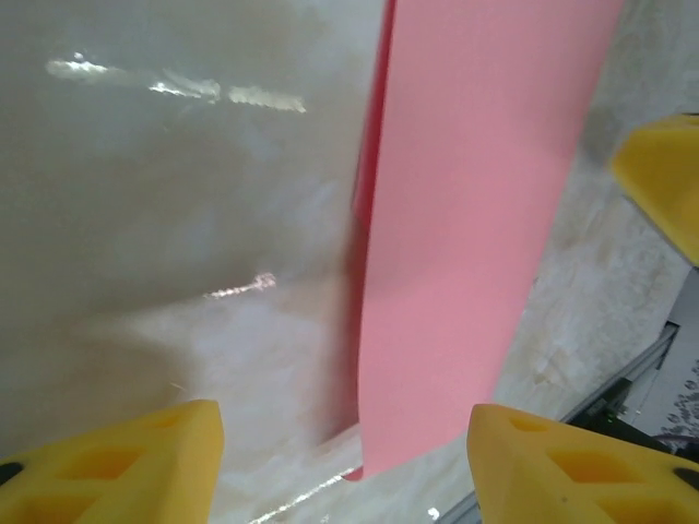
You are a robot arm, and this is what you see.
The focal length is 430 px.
<question>How far left or right of the fingertips is the paper located at x=492, y=82 in millimeters? Digits only. Positive means right.</question>
<answer>+44</answer>
<question>If I want the jaws centered on the paper located at x=492, y=82 vertically in the wrist view, how far up or down do I go in millimeters? Digits only. Use signs: + is up.</question>
<answer>+65</answer>
<question>How far should the end effector advance along its axis to be level with the paper located at x=492, y=82 in millimeters? Digits only.</question>
<answer>72</answer>
